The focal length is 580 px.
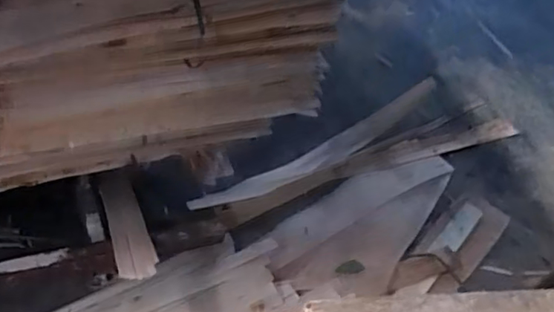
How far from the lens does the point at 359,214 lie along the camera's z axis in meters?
1.719

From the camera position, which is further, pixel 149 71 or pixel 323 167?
pixel 323 167

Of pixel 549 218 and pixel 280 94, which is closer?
pixel 280 94

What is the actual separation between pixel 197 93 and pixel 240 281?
21.90 inches

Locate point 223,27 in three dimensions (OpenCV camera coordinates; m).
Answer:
(-0.097, -0.232, 1.039)

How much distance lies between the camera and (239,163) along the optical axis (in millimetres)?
1689

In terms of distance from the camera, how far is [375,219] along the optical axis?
1.715 meters

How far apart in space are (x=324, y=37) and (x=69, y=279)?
2.402 ft

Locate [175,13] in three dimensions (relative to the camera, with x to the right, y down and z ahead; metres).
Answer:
(-0.170, -0.238, 0.950)

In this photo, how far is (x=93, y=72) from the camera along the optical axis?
3.104 ft

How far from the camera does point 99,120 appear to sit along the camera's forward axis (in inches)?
38.74

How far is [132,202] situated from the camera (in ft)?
4.425

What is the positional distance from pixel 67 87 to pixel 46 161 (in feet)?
0.532

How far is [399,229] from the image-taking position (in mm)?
1697

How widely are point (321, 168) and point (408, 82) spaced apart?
0.611 meters

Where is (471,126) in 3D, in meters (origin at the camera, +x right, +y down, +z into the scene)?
(0.675, -0.102, 2.148)

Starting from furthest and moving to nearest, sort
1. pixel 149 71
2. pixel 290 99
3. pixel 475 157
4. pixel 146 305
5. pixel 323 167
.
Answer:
pixel 475 157
pixel 323 167
pixel 146 305
pixel 290 99
pixel 149 71

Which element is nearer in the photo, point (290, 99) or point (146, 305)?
point (290, 99)

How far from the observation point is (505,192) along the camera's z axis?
1961 millimetres

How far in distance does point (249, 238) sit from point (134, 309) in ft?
1.233

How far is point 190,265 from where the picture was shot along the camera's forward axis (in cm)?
142.0

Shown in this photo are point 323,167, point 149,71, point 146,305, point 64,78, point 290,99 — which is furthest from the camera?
point 323,167

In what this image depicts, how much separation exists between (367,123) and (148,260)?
1037mm
